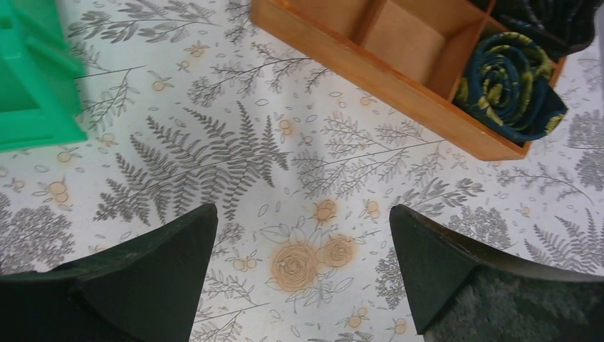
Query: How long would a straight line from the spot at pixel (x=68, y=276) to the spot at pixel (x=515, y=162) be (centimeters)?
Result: 37.4 centimeters
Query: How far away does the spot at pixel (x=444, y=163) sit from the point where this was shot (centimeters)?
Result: 30.3 centimeters
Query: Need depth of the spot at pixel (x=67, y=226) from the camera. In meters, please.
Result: 0.234 meters
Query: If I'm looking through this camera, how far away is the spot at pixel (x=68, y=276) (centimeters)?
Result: 6.3 centimeters
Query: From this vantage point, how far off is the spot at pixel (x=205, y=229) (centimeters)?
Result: 13.5 centimeters
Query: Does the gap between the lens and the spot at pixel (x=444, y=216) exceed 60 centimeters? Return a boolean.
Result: False
